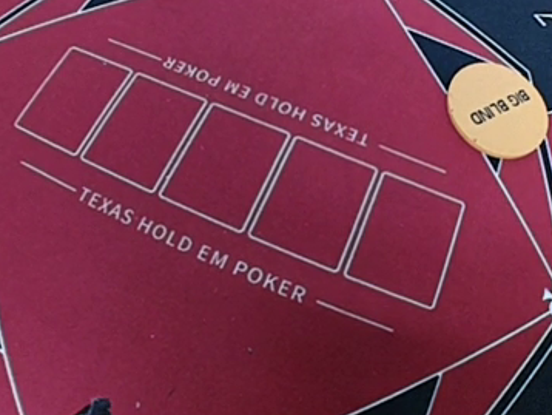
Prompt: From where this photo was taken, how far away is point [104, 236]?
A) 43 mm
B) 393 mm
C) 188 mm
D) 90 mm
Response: C

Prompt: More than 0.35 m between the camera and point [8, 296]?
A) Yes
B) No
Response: B

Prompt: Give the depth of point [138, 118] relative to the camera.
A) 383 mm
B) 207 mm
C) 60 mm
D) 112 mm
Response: B

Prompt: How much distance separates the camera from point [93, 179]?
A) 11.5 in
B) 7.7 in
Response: B

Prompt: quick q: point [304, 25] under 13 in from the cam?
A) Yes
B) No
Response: A

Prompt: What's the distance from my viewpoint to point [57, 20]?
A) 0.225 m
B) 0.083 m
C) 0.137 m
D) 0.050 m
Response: A

